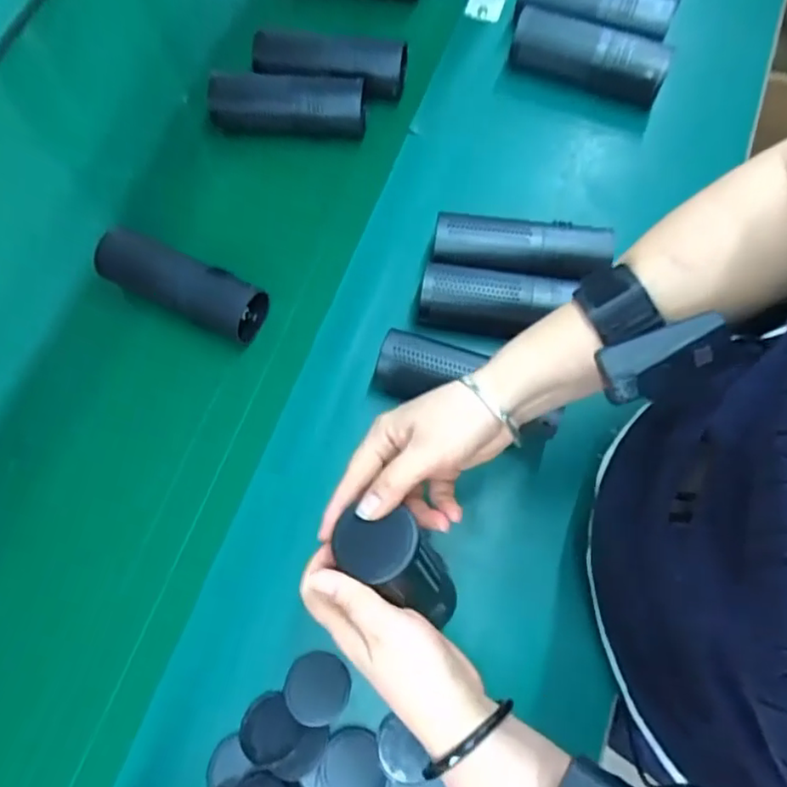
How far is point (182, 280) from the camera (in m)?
0.550
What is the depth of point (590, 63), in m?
0.611
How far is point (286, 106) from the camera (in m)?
0.618
